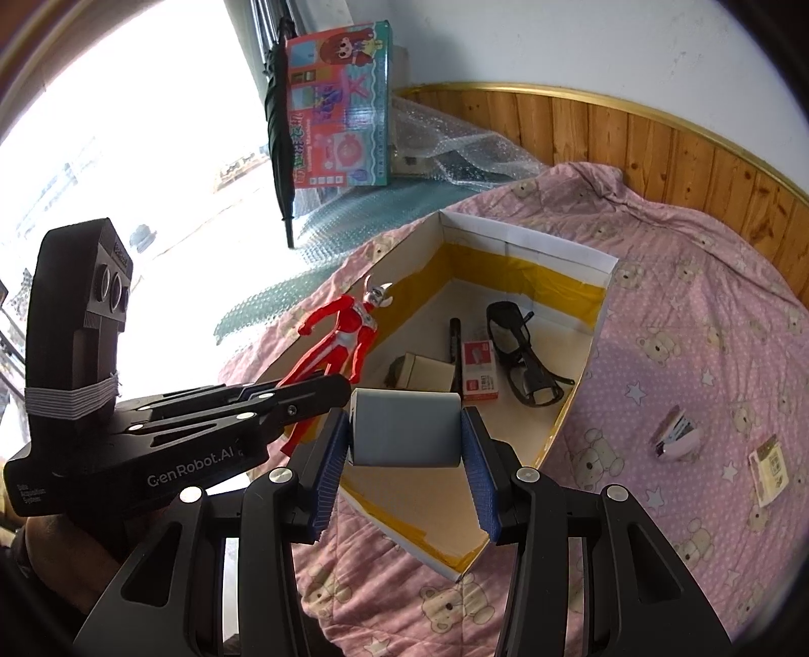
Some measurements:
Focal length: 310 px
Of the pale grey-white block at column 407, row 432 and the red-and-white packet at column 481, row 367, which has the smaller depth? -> The pale grey-white block.
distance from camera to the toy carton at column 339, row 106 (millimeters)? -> 635 millimeters.
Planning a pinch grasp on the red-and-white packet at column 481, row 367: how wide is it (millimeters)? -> 36 millimeters.
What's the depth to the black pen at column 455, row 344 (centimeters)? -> 36.2 centimeters.
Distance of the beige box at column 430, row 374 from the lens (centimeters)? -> 29.5 centimeters.
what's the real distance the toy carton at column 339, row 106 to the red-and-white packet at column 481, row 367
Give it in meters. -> 0.733 meters.
